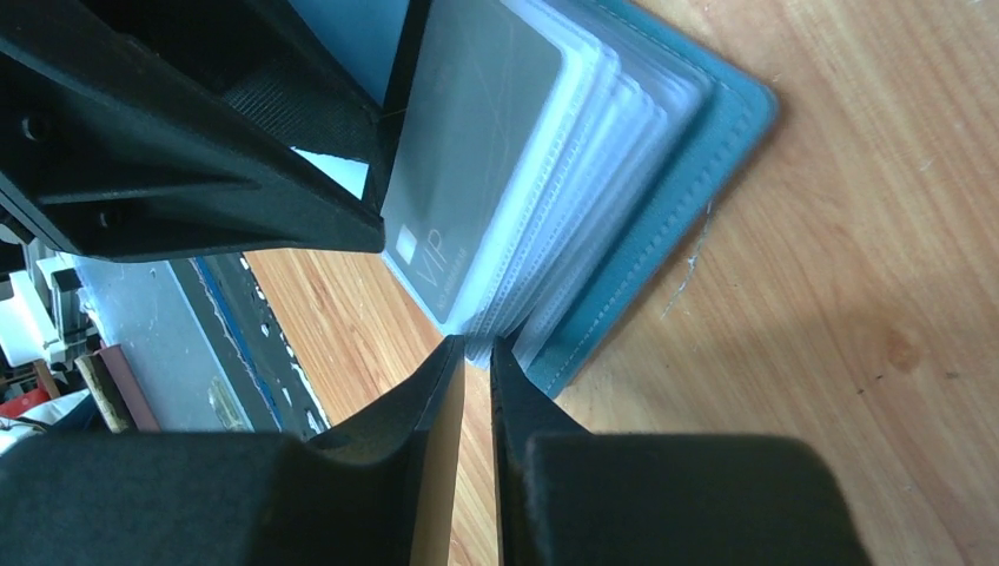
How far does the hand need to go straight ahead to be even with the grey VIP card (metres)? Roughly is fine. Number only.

0.03

